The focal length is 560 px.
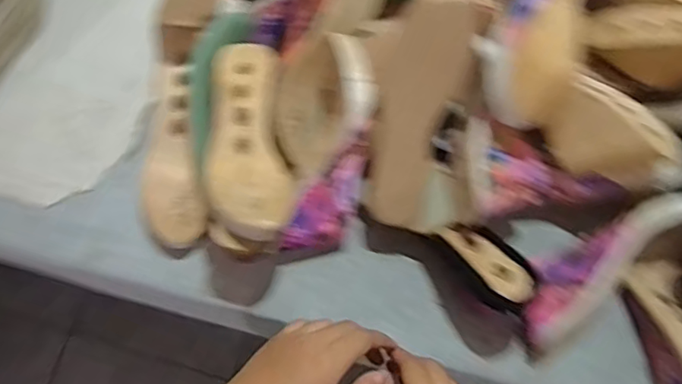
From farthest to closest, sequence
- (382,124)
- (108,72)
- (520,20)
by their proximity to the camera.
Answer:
1. (108,72)
2. (382,124)
3. (520,20)

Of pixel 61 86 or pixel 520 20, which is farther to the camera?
pixel 61 86

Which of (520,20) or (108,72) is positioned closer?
(520,20)

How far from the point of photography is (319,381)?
1.319ft

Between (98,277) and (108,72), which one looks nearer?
(98,277)

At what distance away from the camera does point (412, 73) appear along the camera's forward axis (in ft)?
1.935

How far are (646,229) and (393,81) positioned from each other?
27.7 centimetres

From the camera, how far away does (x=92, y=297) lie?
129.2 centimetres

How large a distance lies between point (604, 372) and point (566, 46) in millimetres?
339

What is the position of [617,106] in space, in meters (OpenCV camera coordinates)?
(0.253, -0.083, 0.572)

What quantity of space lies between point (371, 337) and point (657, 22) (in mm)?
452

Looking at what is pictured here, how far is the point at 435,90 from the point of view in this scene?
586 millimetres

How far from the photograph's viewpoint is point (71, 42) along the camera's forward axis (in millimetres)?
695

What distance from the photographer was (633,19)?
634mm

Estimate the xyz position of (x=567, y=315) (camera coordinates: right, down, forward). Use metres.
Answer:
(0.213, 0.117, 0.600)

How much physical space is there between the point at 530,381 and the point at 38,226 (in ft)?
1.803

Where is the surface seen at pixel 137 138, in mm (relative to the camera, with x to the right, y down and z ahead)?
(-255, -67, 668)

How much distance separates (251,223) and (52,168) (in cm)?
30.7

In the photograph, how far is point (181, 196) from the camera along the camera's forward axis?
625 millimetres

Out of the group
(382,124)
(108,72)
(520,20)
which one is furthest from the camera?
(108,72)

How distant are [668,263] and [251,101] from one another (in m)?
0.473

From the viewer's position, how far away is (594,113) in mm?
572

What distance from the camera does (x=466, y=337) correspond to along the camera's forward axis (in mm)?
632
